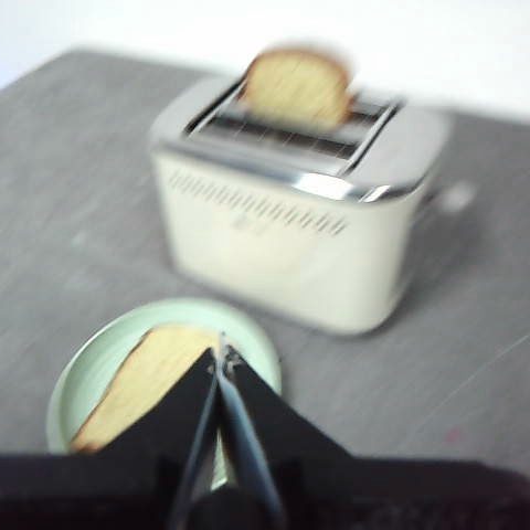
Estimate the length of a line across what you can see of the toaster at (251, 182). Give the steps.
Real span ~ 23.6 cm
Opposite edges: (150, 154), (411, 228)
Span in pixels = sqrt((411 - 150)**2 + (228 - 154)**2) = 271 px
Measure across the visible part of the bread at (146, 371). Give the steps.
Real span ~ 15.1 cm
Opposite edges: (70, 448), (191, 327)
Span in pixels = sqrt((191 - 70)**2 + (448 - 327)**2) = 171 px
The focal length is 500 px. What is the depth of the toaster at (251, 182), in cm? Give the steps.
Depth = focal length * real span / span in pixels = 500 * 23.6 / 271 = 43.5 cm
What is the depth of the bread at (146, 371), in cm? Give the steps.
Depth = focal length * real span / span in pixels = 500 * 15.1 / 171 = 44.2 cm
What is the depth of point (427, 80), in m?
0.761
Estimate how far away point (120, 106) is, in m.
0.878
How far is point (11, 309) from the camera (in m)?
0.560
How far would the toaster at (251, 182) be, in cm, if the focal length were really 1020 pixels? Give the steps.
Depth = focal length * real span / span in pixels = 1020 * 23.6 / 271 = 88.8 cm
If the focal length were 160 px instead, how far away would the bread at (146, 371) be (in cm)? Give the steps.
Depth = focal length * real span / span in pixels = 160 * 15.1 / 171 = 14.1 cm
